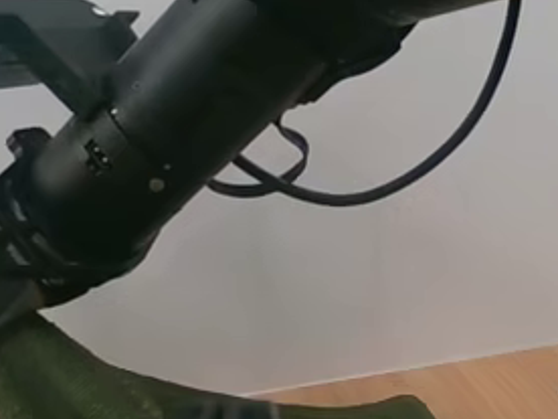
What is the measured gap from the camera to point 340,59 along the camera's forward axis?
0.274 metres

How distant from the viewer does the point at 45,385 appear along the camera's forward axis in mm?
334

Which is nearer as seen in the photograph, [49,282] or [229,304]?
[49,282]

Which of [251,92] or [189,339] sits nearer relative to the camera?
[251,92]

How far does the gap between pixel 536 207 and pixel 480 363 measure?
0.417 ft

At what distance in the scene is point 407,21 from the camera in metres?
0.257

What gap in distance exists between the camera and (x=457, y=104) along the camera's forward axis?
1.683 feet

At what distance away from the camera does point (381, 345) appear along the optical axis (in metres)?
0.578

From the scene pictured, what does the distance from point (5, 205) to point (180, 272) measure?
0.227m

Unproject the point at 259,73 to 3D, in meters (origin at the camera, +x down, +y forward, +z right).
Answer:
(-0.046, 0.272, -0.006)

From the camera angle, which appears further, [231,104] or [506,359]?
[506,359]

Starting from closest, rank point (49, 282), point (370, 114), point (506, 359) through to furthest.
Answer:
point (49, 282), point (370, 114), point (506, 359)

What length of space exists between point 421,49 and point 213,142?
0.248 m

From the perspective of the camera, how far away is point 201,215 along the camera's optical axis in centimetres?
51.2

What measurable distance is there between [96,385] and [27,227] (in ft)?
0.242

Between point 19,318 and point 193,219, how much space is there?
18.9cm

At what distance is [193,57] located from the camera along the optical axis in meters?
0.273

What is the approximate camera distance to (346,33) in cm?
26.4

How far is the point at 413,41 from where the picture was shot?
0.491 metres

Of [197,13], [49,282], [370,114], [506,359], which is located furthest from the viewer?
[506,359]

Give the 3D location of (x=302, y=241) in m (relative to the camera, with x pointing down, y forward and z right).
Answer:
(0.022, 0.533, 0.016)

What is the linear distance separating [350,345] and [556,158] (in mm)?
198

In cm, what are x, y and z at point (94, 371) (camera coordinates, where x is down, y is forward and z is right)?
(6.9, 33.7, -7.9)
